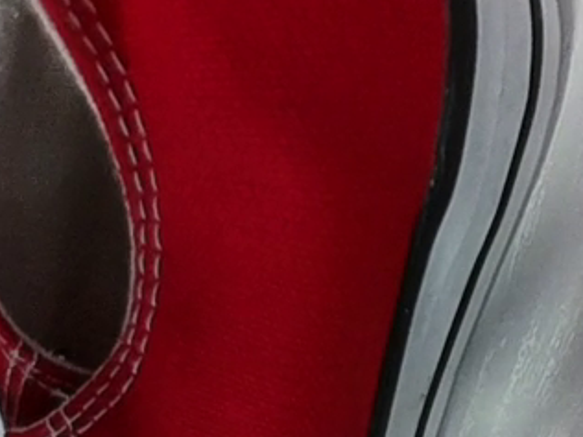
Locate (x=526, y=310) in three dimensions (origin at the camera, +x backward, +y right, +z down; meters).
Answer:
(-0.097, 0.038, 0.014)

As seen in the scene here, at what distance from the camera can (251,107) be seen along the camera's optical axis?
66 mm

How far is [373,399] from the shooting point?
0.083m

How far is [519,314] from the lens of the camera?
0.098 metres

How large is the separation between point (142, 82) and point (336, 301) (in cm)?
3.4

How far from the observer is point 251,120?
0.067 metres

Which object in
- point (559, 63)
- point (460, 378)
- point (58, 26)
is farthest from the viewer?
point (460, 378)

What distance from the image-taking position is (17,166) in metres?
0.080

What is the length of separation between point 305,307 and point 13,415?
0.055 metres

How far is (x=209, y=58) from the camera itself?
64 millimetres

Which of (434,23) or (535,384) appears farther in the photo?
(535,384)

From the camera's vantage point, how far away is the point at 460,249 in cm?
8.1

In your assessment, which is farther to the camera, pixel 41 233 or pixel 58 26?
pixel 41 233

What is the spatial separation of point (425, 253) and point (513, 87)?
2.4 centimetres

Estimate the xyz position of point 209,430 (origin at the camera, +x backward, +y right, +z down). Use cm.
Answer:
(-8.2, -1.1, 2.8)

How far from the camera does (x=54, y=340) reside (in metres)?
0.095

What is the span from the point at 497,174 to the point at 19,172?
0.063 m

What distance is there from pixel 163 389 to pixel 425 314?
3.7cm

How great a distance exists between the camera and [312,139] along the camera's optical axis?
67 mm

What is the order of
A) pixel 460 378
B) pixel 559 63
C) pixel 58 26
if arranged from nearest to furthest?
pixel 58 26 → pixel 559 63 → pixel 460 378

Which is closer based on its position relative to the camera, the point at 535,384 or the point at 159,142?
the point at 159,142

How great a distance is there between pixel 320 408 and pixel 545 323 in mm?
41

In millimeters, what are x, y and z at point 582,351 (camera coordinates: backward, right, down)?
(-91, 46, 20)
